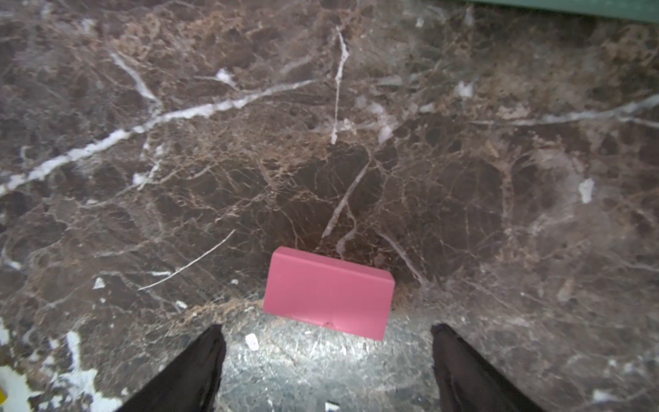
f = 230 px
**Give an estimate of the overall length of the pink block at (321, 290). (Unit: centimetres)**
6.0

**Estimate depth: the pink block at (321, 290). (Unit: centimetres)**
11.1

